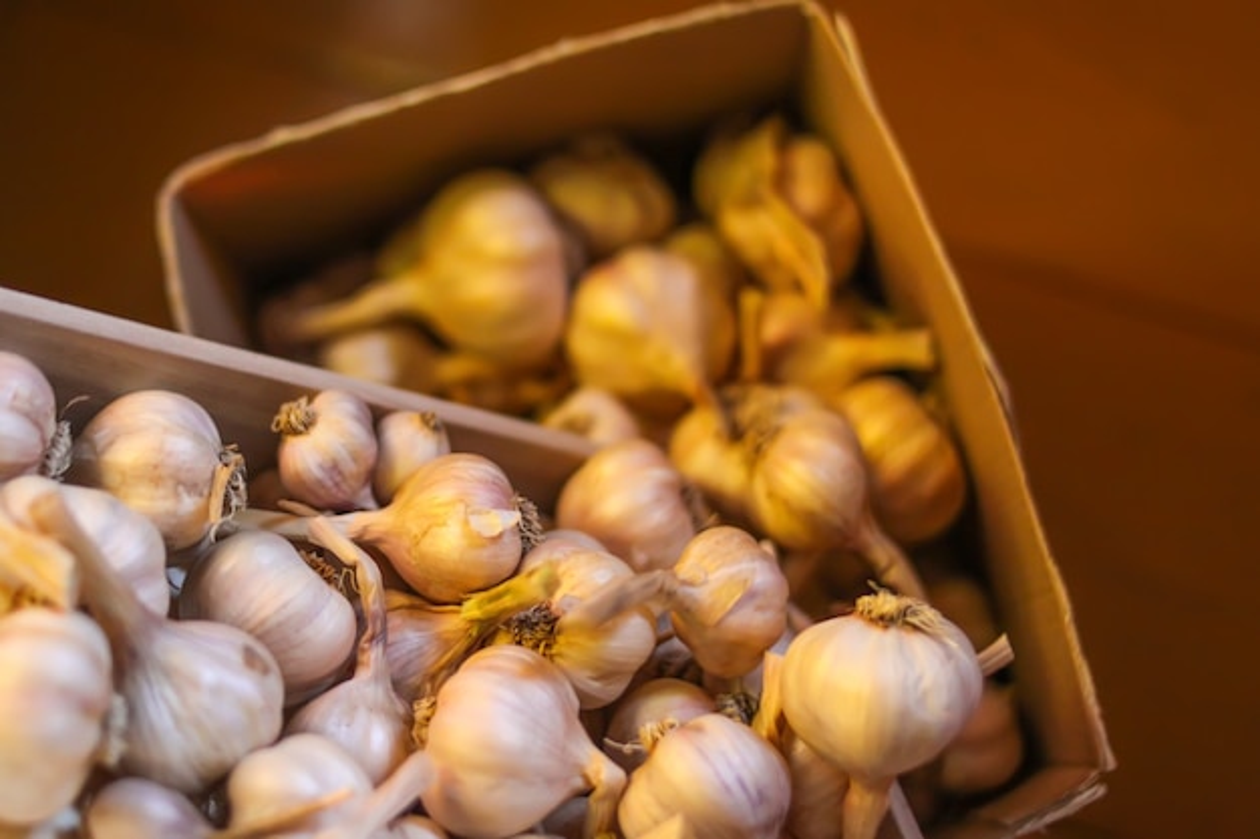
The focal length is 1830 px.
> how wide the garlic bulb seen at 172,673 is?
approx. 3.9 centimetres
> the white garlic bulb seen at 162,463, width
approx. 4.8 centimetres
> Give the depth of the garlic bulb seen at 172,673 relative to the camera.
approx. 46.5 centimetres
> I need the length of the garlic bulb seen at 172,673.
approx. 8.3 centimetres
